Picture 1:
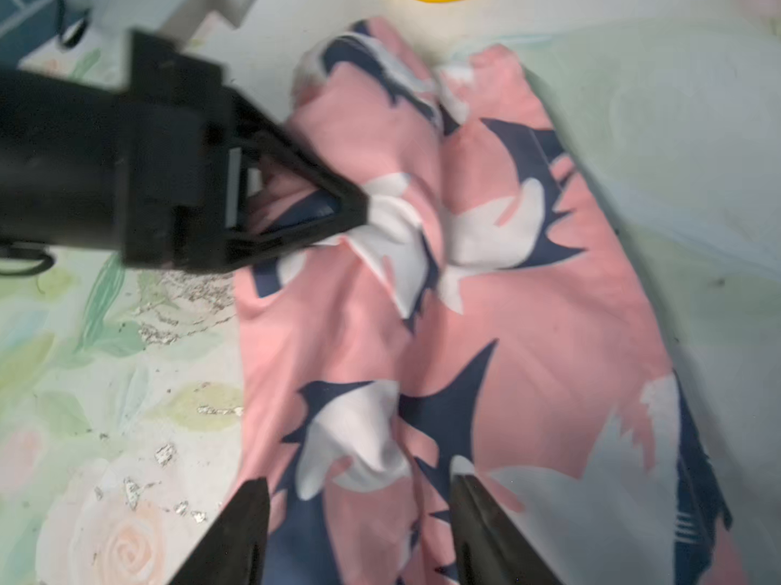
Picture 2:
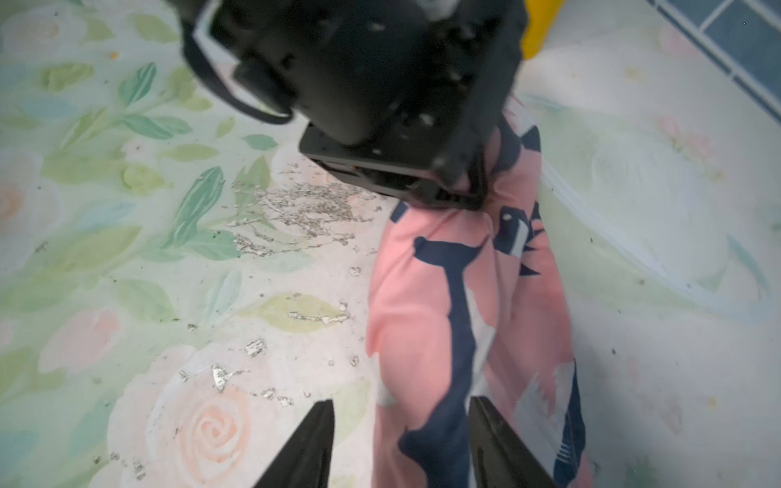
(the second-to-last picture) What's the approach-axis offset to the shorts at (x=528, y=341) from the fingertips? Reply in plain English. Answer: Moving straight along its axis, the tool tip reaches the level of the shorts at (x=528, y=341) after 3.0 inches.
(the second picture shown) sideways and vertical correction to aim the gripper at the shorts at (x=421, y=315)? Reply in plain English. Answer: Aiming the tool tip at the shorts at (x=421, y=315) without moving forward requires 0.5 inches right and 0.2 inches up.
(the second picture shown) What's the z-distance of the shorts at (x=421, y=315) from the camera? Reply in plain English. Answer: The camera sees the shorts at (x=421, y=315) at a depth of 5.1 inches.
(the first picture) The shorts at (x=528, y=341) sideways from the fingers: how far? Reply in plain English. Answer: The lateral offset of the shorts at (x=528, y=341) from the gripper fingertips is 3.2 inches right.
